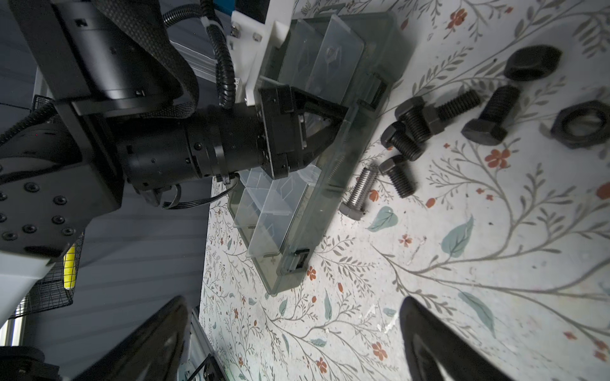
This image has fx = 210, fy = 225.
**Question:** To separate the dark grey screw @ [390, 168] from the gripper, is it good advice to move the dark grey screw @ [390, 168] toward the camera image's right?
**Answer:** yes

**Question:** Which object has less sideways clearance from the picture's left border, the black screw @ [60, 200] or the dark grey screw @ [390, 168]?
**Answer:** the black screw

